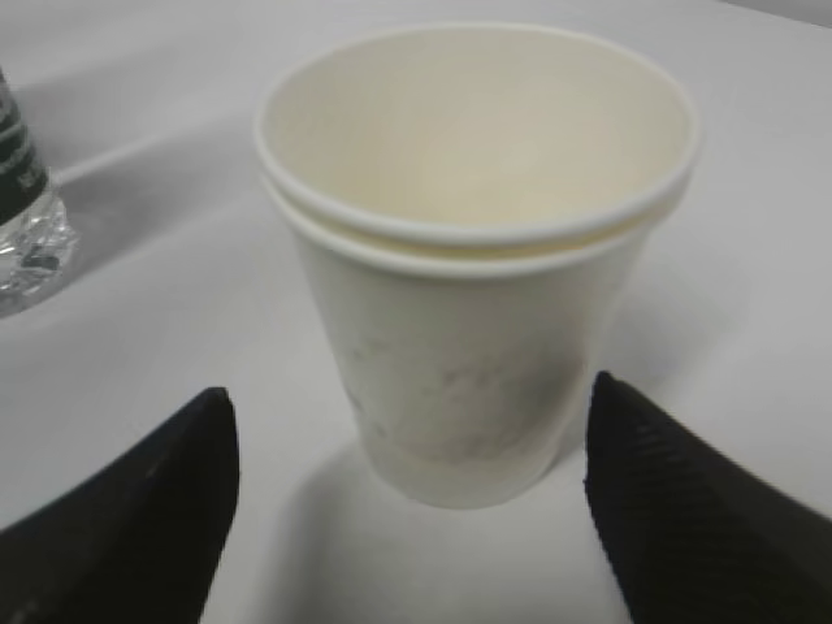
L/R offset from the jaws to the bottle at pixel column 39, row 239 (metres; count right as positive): -0.115
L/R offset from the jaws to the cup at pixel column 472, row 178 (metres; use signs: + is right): +0.015
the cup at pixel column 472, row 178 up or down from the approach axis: up
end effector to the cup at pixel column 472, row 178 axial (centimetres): 4.5
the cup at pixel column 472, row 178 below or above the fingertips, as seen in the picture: above
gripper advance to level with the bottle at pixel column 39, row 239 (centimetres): 9.2
